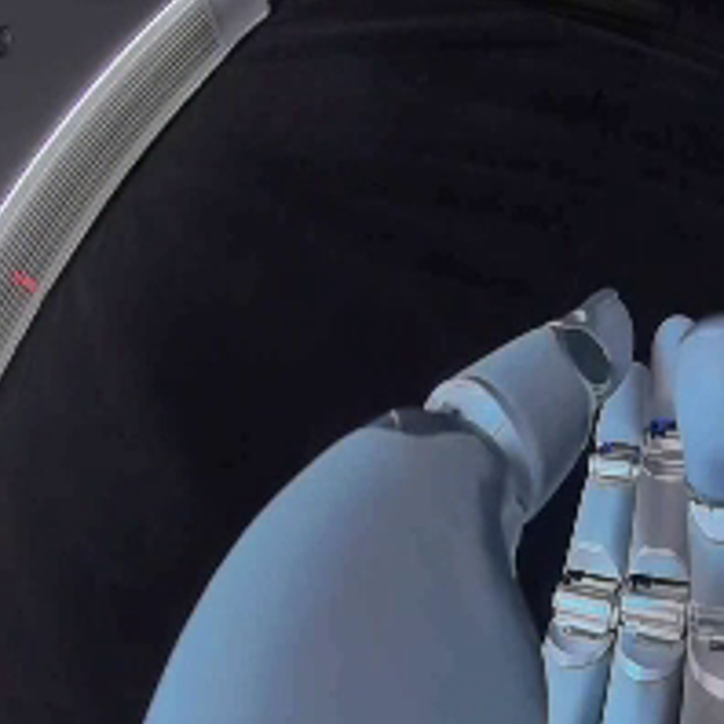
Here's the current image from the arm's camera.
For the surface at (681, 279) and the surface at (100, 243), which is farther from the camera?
The surface at (100, 243).

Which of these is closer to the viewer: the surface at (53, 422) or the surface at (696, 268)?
The surface at (696, 268).

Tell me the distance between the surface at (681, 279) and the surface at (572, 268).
15.4cm.

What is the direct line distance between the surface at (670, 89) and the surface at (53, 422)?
136.3cm.

